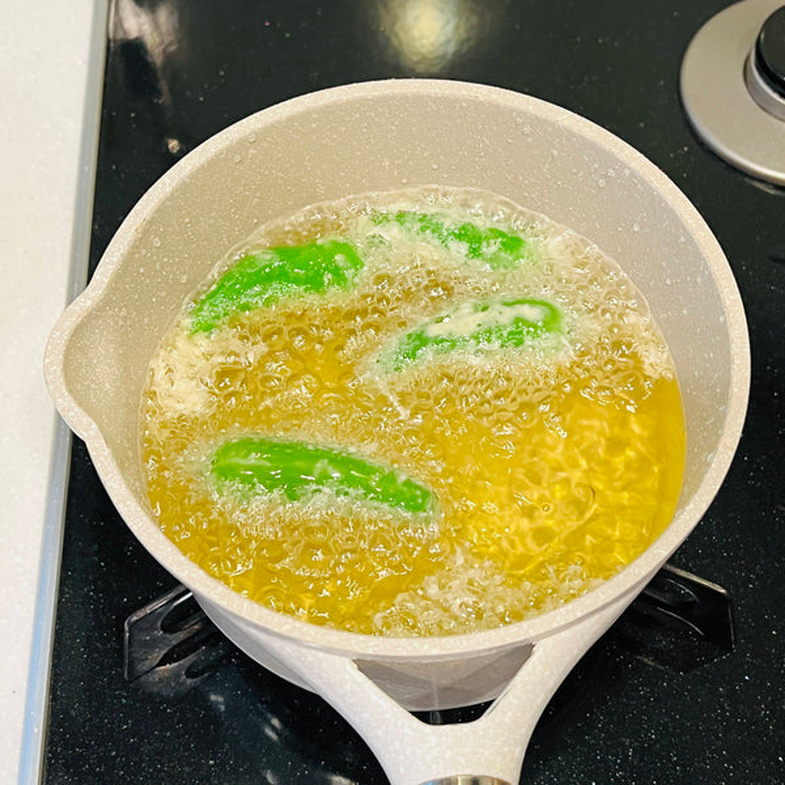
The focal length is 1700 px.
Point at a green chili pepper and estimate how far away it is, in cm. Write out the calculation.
Pixel: (314, 472)
Edge pixels: (212, 457), (432, 493)
Span in the image = sqrt((432 - 212)^2 + (493 - 457)^2) = 223 px
Physical span ≈ 6.4 cm
Depth = focal length * physical span / span in the image = 1700 * 6.4 / 223 = 48.8 cm
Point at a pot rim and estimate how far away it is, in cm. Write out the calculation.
Pixel: (411, 644)
Edge pixels: (55, 393), (746, 382)
Span in the image = sqrt((746 - 55)^2 + (393 - 382)^2) = 691 px
Physical span ≈ 18.3 cm
Depth = focal length * physical span / span in the image = 1700 * 18.3 / 691 = 45.0 cm
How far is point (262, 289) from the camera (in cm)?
52.6
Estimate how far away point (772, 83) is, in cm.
59.7
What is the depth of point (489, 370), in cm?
51.3
